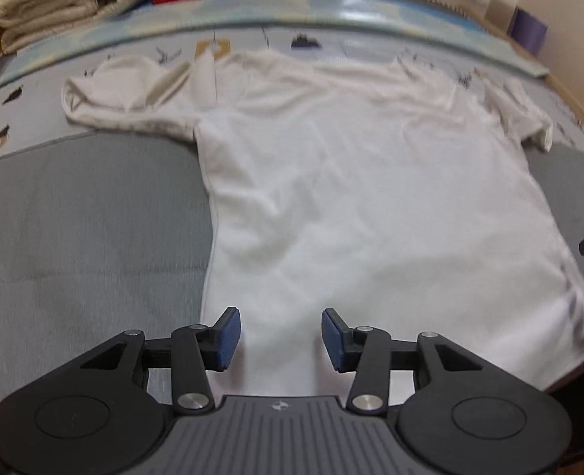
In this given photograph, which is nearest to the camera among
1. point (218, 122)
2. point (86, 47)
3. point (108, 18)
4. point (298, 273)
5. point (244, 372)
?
point (244, 372)

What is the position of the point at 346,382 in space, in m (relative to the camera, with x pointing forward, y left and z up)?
(0.196, -0.040, -0.105)

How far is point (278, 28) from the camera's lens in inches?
20.32

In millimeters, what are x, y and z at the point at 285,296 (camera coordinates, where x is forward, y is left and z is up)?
(226, 5, -45)

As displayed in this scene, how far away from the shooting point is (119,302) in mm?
211

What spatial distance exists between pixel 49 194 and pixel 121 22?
0.617 metres

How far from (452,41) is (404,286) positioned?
31.16 inches

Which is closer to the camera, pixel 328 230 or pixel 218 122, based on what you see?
pixel 328 230

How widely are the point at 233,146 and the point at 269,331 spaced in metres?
0.198

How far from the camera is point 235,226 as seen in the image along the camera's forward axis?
25.6 cm

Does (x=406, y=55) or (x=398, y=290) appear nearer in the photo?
(x=398, y=290)

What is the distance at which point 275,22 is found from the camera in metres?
0.529

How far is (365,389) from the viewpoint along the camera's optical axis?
67 millimetres

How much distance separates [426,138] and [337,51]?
0.867ft

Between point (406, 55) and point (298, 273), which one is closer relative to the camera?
point (298, 273)

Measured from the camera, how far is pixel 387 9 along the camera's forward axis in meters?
0.685

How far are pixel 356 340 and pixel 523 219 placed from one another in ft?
1.146

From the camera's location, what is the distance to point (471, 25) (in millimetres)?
862

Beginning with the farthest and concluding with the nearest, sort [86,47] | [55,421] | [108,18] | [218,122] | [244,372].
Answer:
[108,18]
[86,47]
[218,122]
[244,372]
[55,421]

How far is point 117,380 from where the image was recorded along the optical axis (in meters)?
0.060

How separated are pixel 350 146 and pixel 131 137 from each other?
26.1 cm

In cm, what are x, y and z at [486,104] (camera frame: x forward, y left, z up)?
(44.3, -37.6, 25.7)

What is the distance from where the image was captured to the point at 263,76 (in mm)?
383
